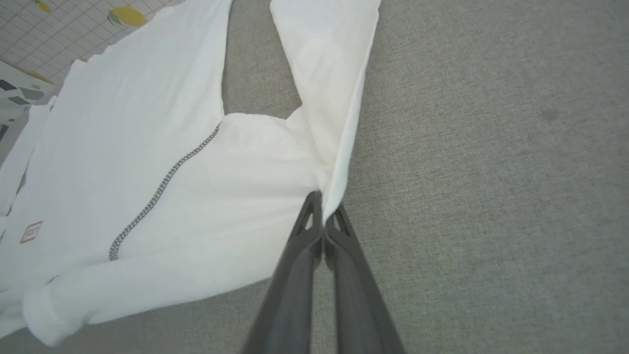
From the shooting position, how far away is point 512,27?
16.6 centimetres

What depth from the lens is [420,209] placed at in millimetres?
146

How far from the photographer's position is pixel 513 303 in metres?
0.118

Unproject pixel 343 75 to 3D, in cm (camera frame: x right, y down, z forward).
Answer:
(2.1, -7.4, 17.8)

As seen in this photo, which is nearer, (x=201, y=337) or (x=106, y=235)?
(x=201, y=337)

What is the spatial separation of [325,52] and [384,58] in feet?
0.156

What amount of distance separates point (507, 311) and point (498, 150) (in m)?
0.089

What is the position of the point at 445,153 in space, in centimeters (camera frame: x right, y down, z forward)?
(8.3, -1.5, 15.3)

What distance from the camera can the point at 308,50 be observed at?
0.198m

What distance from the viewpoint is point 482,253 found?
12.9 cm

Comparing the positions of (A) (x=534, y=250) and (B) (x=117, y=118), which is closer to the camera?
(A) (x=534, y=250)

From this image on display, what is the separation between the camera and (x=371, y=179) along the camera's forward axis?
0.534 ft

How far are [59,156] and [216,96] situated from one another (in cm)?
25.2

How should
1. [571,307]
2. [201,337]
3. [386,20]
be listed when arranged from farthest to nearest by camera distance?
[386,20] → [201,337] → [571,307]

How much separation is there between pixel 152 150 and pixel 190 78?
82 mm

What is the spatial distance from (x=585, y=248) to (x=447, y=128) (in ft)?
0.307

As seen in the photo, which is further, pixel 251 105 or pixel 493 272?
pixel 251 105

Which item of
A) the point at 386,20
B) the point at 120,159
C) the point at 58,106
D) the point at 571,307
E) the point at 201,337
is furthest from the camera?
the point at 58,106

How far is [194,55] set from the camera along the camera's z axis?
0.260 m

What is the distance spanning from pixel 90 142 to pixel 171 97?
12.7 centimetres

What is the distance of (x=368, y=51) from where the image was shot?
0.599 ft

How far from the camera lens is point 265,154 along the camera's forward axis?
17.3cm

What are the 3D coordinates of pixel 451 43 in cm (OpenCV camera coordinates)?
(10.2, -9.9, 17.7)
